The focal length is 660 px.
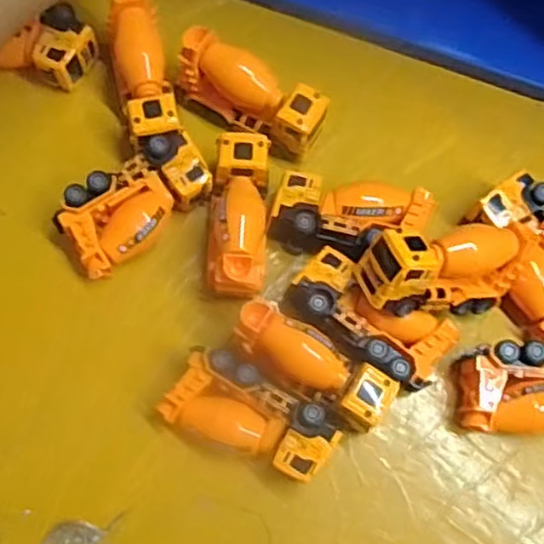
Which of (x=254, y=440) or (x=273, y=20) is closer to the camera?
(x=254, y=440)

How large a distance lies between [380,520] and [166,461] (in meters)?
0.139

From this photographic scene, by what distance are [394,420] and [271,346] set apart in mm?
105

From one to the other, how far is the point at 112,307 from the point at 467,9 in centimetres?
34.9

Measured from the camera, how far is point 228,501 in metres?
0.403

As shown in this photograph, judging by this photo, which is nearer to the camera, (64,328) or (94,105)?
(64,328)

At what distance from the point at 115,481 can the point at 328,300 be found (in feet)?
0.574

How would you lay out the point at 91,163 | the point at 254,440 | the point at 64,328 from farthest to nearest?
the point at 91,163 > the point at 64,328 > the point at 254,440

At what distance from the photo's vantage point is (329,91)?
1.640ft

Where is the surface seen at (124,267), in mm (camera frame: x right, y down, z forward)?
(-101, -2, 445)

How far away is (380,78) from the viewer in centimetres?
51.3

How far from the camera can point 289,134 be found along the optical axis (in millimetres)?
452

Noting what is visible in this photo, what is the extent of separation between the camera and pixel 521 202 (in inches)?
17.59

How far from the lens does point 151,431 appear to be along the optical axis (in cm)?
41.4

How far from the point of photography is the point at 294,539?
0.401 m

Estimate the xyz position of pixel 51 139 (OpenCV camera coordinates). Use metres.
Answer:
(-0.159, -0.094, 0.472)

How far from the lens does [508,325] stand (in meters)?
0.461

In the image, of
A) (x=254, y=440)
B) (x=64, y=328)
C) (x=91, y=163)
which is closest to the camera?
(x=254, y=440)

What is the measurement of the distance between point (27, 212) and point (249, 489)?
24.1 cm

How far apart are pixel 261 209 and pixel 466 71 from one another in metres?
0.214

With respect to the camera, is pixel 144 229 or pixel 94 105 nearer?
pixel 144 229

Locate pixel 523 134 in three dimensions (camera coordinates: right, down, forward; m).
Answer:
(0.180, -0.098, 0.510)

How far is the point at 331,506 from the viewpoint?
1.343 feet
